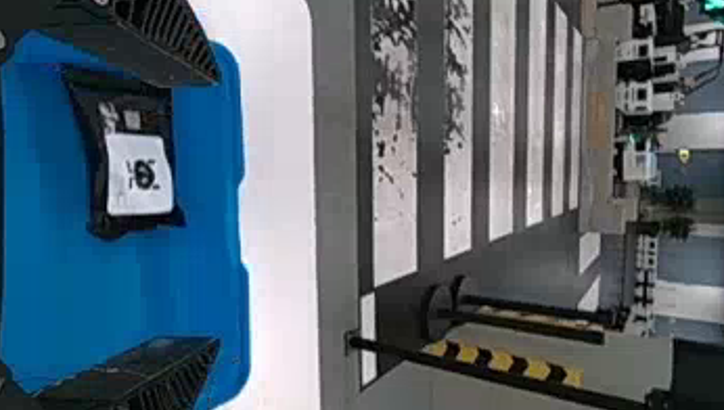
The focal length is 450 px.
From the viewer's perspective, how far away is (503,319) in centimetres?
232.7

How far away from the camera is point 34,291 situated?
35.2 cm

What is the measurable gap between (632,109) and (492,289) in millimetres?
6510

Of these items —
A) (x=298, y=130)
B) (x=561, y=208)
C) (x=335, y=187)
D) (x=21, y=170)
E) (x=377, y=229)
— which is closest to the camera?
(x=21, y=170)

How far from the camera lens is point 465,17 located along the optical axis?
2.76m

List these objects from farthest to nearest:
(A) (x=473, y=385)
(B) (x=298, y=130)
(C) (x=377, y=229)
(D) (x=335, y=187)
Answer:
(A) (x=473, y=385) > (C) (x=377, y=229) > (D) (x=335, y=187) > (B) (x=298, y=130)

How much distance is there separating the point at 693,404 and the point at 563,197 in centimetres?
427.2

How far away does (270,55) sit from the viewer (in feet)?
1.76

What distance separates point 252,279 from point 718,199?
42.210 feet

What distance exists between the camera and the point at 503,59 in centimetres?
334.3

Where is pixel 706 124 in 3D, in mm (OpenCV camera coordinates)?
(8043, -1889, 10145)

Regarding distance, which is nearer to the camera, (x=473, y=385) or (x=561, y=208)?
(x=473, y=385)

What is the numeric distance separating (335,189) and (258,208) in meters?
1.30

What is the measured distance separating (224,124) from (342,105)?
1.47 metres

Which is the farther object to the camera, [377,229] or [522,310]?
[522,310]

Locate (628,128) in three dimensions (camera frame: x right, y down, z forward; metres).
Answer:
(5.102, -1.464, 8.401)

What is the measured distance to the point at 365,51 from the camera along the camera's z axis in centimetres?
194.9

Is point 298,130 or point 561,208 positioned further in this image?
point 561,208

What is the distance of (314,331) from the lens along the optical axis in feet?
2.03

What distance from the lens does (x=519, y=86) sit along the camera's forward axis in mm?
3678

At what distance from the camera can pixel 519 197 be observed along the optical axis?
12.515 feet

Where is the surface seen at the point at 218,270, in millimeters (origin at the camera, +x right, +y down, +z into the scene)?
(-132, 61, 424)

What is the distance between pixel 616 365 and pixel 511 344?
1.736ft
